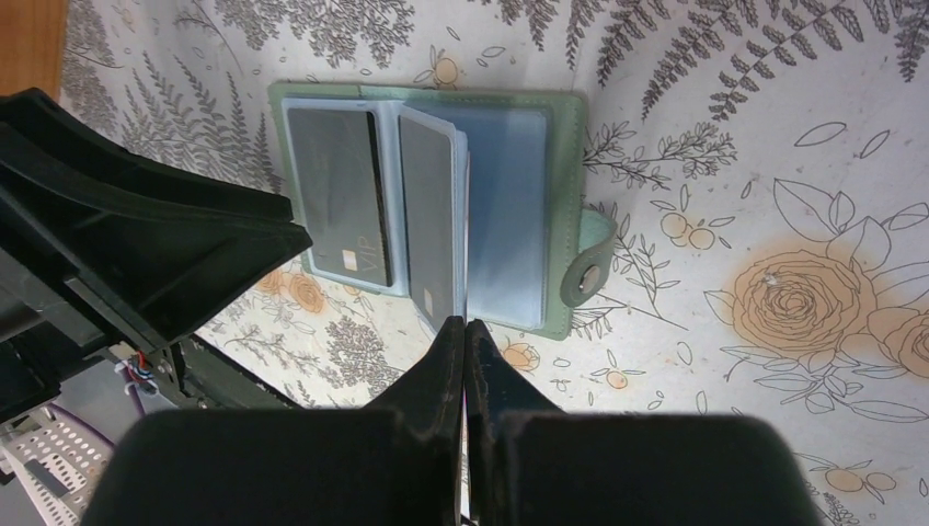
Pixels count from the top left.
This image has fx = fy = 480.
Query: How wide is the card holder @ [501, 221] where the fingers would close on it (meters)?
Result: ~0.098 m
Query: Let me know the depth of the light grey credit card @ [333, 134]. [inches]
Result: ~8.5 in
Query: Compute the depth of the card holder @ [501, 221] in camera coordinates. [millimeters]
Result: ~192 mm
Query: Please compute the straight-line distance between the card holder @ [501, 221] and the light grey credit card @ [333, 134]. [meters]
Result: ~0.089 m
